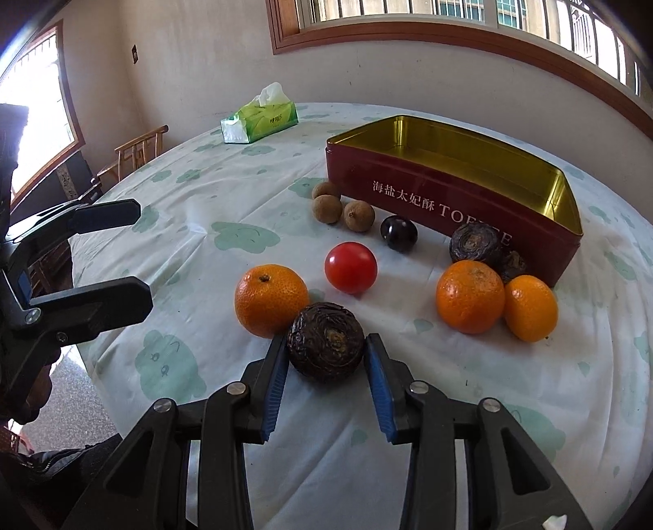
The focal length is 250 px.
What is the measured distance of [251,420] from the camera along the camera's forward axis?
2.69 inches

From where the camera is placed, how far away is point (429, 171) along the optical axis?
16.1 cm

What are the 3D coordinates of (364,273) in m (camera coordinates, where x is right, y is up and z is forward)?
(0.022, 0.002, 0.141)

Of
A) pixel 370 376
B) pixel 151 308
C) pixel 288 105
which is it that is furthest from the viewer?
pixel 288 105

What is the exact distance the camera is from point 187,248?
0.202 metres

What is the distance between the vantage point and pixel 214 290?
0.168 meters

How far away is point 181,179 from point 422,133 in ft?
1.226

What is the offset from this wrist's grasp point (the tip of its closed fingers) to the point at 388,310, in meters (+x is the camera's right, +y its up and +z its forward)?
(0.036, 0.017, 0.015)

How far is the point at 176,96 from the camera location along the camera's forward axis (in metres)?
1.191

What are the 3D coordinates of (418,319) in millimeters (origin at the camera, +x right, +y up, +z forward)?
(54, -25, 137)

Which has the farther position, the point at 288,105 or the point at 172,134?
the point at 172,134

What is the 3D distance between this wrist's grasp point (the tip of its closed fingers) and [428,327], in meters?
0.058

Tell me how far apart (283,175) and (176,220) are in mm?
138

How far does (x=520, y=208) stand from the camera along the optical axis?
5.01 inches

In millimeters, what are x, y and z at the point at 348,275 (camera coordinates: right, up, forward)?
(13, 1, 142)

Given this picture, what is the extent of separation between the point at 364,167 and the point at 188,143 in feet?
1.909

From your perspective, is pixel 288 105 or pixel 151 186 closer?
pixel 151 186

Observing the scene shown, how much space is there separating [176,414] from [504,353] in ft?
0.529

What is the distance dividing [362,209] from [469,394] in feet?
0.466

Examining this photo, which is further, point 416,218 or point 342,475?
point 416,218

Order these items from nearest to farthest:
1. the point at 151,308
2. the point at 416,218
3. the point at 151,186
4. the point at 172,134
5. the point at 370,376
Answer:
the point at 151,308
the point at 370,376
the point at 416,218
the point at 151,186
the point at 172,134

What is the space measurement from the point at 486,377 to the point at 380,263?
10.3 cm

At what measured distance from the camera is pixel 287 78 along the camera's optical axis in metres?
0.751

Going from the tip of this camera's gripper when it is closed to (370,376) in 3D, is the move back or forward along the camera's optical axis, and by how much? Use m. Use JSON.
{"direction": "back", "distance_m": 0.025}

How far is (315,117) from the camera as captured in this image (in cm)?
50.3

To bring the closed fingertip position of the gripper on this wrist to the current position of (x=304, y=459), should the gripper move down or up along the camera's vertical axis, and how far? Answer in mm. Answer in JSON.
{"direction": "down", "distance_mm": 47}

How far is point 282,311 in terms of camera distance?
123 mm
